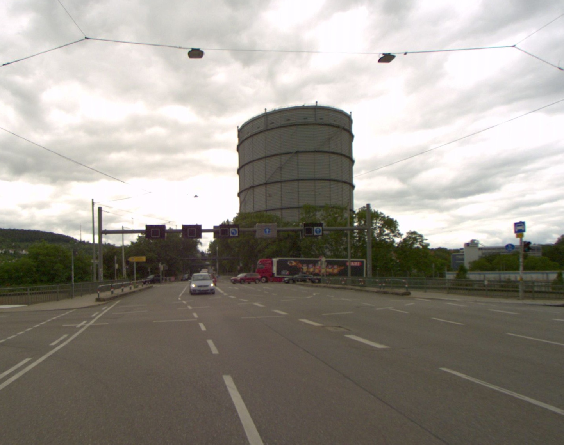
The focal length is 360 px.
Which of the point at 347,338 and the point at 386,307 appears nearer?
the point at 347,338

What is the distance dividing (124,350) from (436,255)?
69117 mm

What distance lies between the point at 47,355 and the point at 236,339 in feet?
14.7

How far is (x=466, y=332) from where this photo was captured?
10.4 m

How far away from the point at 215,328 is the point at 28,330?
6274 mm

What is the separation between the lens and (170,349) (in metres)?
7.39

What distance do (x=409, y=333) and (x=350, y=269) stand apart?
42311 millimetres

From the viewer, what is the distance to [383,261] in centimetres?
6787

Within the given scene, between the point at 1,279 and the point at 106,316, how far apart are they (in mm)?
54167

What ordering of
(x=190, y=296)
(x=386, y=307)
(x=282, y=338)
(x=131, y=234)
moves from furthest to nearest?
(x=131, y=234), (x=190, y=296), (x=386, y=307), (x=282, y=338)

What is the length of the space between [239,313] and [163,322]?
11.5 ft

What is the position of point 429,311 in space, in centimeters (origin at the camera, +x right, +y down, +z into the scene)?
(562, 363, 1540)

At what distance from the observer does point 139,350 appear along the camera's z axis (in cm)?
721

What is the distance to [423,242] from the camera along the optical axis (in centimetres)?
6640

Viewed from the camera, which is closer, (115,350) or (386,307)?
(115,350)

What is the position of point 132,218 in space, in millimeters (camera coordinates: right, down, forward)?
(-13899, -488, 31138)

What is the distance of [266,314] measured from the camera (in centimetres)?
1340

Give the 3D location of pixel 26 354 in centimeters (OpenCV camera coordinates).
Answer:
(-576, 293, 672)

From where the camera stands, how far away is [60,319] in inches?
493

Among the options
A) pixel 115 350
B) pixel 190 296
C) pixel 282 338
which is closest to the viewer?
pixel 115 350

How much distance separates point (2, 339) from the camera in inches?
327

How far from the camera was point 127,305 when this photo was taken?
17647 millimetres

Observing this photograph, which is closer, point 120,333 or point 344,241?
point 120,333
